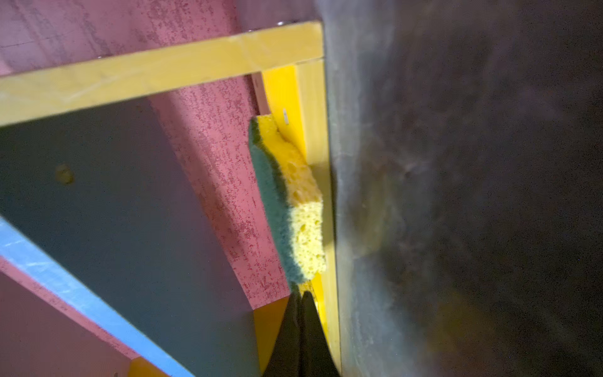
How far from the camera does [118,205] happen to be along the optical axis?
0.14 meters

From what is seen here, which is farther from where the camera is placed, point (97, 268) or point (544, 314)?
point (97, 268)

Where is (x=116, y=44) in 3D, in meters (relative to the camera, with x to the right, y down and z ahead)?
(-0.270, -0.195, 0.315)

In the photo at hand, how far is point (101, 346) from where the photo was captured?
391 mm

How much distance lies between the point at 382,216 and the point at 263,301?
834 mm

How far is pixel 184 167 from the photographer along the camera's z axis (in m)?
0.44

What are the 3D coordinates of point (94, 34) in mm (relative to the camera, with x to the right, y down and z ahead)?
(-292, -201, 303)

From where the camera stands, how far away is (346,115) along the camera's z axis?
78 mm

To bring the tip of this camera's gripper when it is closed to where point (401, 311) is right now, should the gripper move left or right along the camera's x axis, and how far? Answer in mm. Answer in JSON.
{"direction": "right", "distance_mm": 38}

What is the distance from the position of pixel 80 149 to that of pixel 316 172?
13.8 cm

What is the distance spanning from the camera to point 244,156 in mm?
474

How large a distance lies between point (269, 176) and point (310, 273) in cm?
5.9

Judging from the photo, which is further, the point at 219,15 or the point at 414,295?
the point at 219,15

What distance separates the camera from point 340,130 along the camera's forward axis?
0.285 ft

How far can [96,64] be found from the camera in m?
0.07

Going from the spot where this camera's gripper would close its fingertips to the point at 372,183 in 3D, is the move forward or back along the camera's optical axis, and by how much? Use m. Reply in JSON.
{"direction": "back", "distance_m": 0.021}

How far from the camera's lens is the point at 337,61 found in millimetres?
73

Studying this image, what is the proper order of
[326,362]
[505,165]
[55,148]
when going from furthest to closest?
1. [55,148]
2. [326,362]
3. [505,165]

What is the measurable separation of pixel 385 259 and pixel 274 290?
0.78 m

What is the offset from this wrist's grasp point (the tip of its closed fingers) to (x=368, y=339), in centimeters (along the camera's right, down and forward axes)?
(4.3, 3.9, 3.6)

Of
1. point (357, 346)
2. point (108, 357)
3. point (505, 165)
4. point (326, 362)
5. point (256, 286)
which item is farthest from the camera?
point (256, 286)

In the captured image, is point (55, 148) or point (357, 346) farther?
point (357, 346)

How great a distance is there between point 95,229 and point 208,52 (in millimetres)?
112

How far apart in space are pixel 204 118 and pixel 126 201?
29.1 centimetres

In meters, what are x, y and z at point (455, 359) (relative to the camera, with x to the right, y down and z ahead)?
(0.043, 0.044, 0.058)

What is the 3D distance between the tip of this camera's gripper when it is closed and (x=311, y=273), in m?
0.03

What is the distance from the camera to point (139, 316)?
12.9 centimetres
